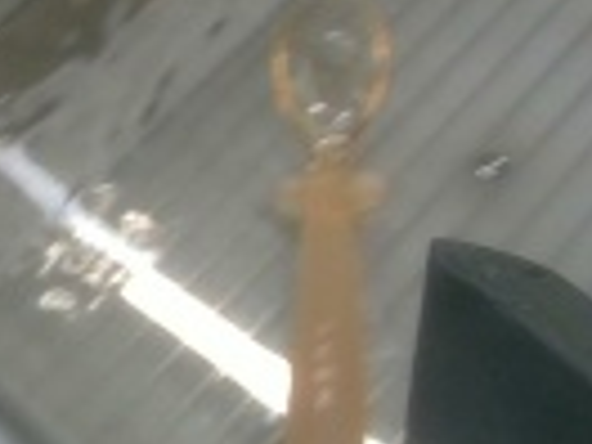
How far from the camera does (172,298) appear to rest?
24.3cm

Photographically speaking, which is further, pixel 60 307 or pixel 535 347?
pixel 60 307

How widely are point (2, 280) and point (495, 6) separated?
15.2 cm

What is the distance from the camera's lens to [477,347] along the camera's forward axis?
9.6cm

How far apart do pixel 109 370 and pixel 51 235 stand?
1.59 inches

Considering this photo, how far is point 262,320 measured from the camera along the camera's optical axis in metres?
0.241

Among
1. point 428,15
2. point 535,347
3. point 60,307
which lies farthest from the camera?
point 428,15

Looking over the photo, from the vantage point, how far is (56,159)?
24.0 cm

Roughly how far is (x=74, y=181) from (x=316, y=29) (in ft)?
0.262

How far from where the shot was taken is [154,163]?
0.851ft

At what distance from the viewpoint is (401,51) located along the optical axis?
27.7cm

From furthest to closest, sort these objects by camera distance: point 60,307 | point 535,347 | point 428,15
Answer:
point 428,15 → point 60,307 → point 535,347

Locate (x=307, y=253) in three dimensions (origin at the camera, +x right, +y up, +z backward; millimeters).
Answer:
(2, -8, -241)

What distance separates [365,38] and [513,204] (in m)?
0.060

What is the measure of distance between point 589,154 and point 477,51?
39 millimetres

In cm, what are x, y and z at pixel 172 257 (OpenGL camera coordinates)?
(-3.2, -0.9, -24.8)

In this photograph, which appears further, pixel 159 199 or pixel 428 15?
pixel 428 15

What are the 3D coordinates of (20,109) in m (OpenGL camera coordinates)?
(-0.062, 0.025, -0.213)

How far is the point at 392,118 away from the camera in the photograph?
26.7cm

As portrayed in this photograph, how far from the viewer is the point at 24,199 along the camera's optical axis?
0.236 m

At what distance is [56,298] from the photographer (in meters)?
0.241

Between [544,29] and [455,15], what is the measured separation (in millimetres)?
23
